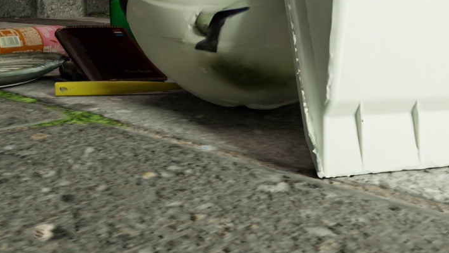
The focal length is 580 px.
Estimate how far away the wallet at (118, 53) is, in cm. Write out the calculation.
Opposite edges: (55, 33), (166, 78)
True size ≈ 14.6 cm
Apparent size = √((166 - 55)² + (78 - 33)²) = 120 px
Distance from the camera = focal length · true size / apparent size = 580 · 14.6 / 120 = 70.6 cm
